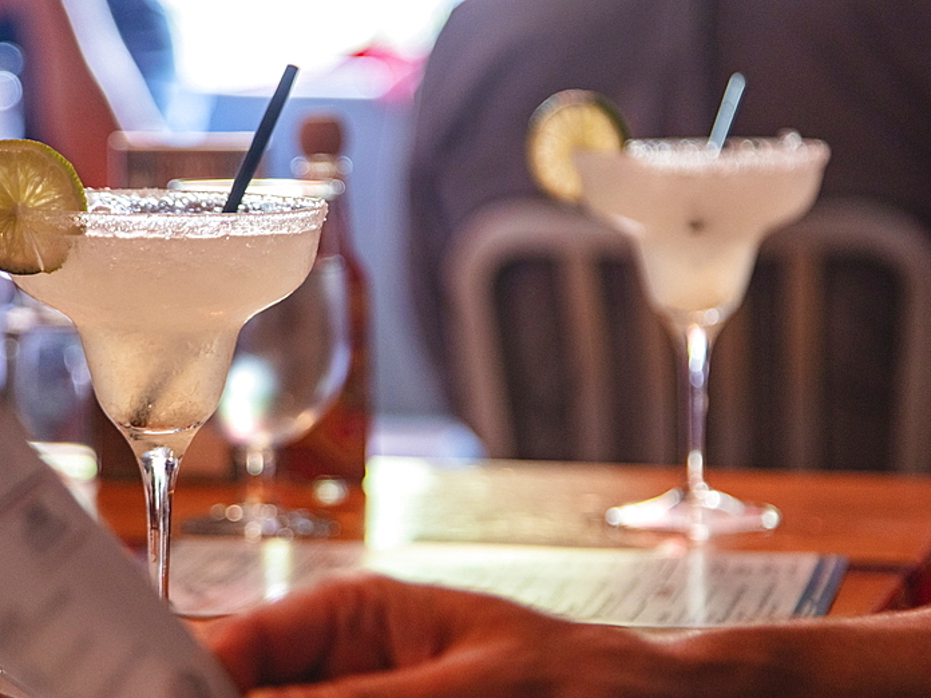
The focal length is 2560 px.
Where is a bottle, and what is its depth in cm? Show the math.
Location: (353, 405)
Edges: (332, 117), (337, 502)
Apparent size = √((337 − 332)² + (502 − 117)²) = 385 px
True size ≈ 19.3 cm
Distance = focal length × true size / apparent size = 2560 × 19.3 / 385 = 128.3 cm
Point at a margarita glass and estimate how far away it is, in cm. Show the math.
Location: (170, 310)
Edges: (158, 591), (194, 194)
Apparent size = √((194 − 158)² + (591 − 194)²) = 399 px
True size ≈ 14.0 cm
Distance = focal length × true size / apparent size = 2560 × 14.0 / 399 = 89.8 cm
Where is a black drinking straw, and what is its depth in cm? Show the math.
Location: (260, 141)
Edges: (228, 213), (294, 64)
Apparent size = √((294 − 228)² + (213 − 64)²) = 163 px
True size ≈ 5.9 cm
Distance = focal length × true size / apparent size = 2560 × 5.9 / 163 = 92.7 cm
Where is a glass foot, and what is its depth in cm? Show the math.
Location: (694, 514)
Edges: (605, 512), (779, 516)
Apparent size = √((779 − 605)² + (516 − 512)²) = 174 px
True size ≈ 8.2 cm
Distance = focal length × true size / apparent size = 2560 × 8.2 / 174 = 120.6 cm
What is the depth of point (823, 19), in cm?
160.0
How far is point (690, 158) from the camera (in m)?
1.229
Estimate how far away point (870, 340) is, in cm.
159.5
